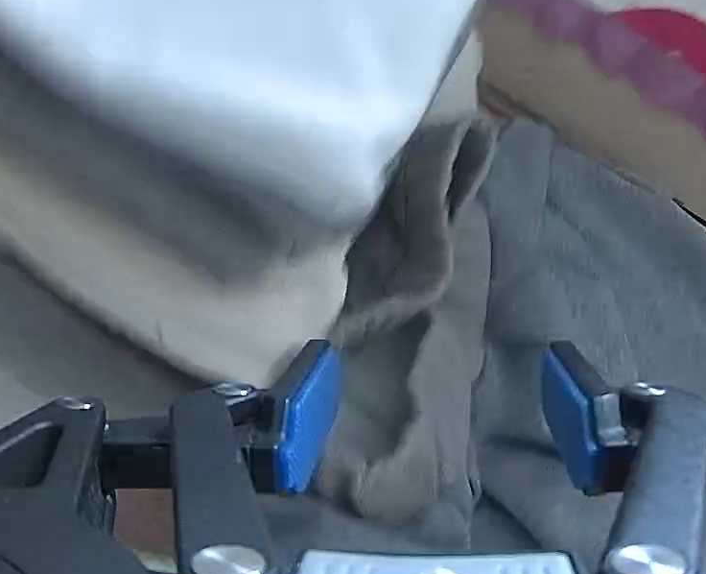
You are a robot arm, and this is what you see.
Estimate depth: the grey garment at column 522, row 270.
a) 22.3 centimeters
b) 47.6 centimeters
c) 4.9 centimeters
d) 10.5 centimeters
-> b) 47.6 centimeters
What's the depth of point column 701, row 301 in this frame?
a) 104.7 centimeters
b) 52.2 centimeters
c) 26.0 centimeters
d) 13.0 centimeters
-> b) 52.2 centimeters
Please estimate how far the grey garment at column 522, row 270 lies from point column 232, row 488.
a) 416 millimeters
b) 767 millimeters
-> a) 416 millimeters
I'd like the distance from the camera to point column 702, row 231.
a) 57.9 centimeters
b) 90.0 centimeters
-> a) 57.9 centimeters
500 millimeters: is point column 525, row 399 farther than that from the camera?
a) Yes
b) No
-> b) No
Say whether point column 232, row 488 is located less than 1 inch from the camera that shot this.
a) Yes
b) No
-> b) No
